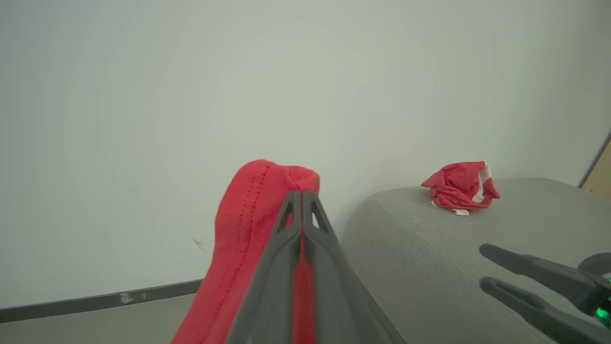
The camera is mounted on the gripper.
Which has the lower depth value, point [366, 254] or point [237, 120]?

point [237, 120]

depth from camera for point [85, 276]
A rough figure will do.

roughly 0.53m

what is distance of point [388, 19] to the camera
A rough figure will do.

roughly 0.52m

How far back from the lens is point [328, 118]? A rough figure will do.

roughly 0.58m

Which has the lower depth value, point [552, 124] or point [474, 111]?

point [474, 111]

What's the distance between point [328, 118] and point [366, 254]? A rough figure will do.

roughly 0.36m

